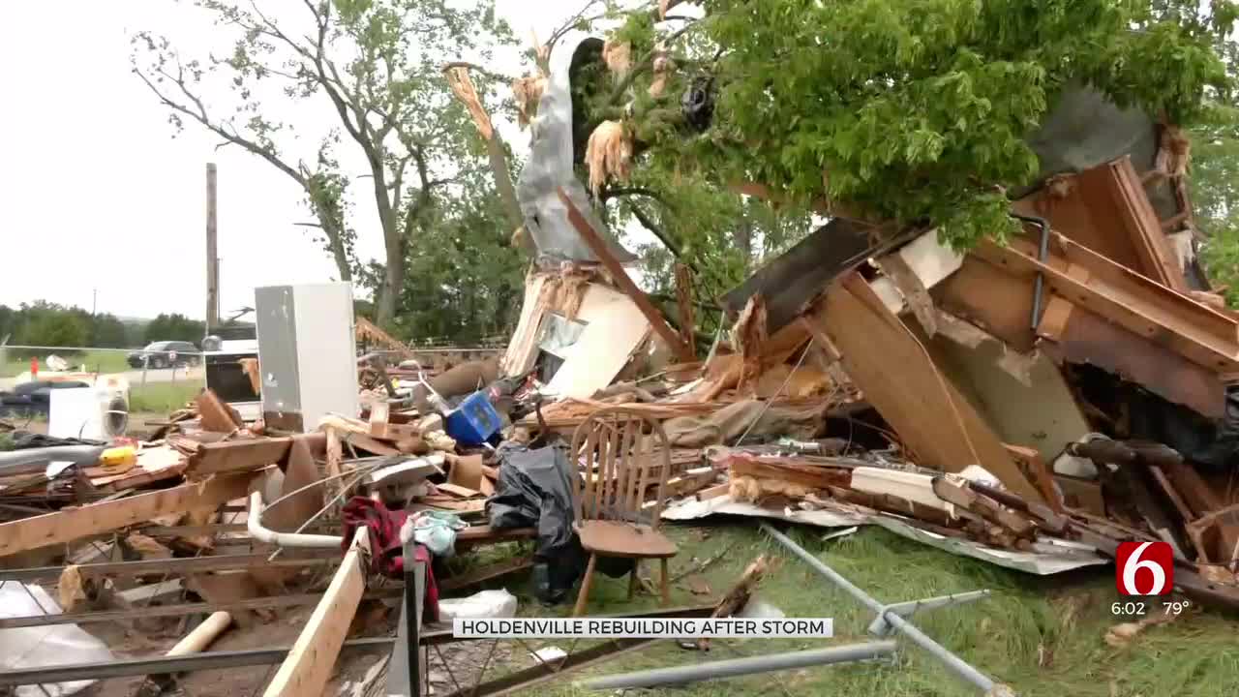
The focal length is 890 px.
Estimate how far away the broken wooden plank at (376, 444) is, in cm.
569.1
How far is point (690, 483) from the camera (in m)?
6.074
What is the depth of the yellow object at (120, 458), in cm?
563.7
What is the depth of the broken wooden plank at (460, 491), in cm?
555.5
